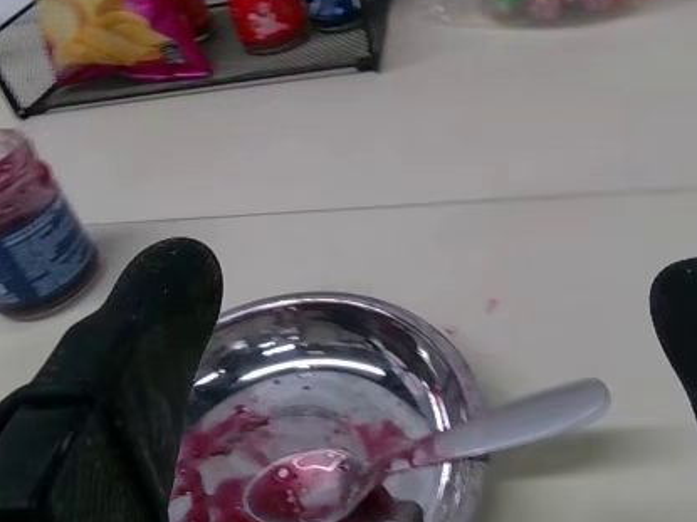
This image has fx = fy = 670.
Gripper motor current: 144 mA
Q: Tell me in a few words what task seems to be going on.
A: Handling jam in a bowl
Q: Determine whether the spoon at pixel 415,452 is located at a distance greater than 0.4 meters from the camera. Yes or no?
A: no
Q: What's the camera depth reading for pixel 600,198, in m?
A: 0.318 meters.
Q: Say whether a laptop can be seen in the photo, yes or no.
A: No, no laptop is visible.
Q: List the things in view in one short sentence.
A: There is a shiny metal bowl with red residue, a spoon, a jar with a blue label, a black mesh tray holding a snack bag and red and blue items, and part of a clear bag at the top.
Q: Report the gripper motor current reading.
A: 144 mA
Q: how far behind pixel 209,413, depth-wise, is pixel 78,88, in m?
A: Around 0.294 meters deeper.
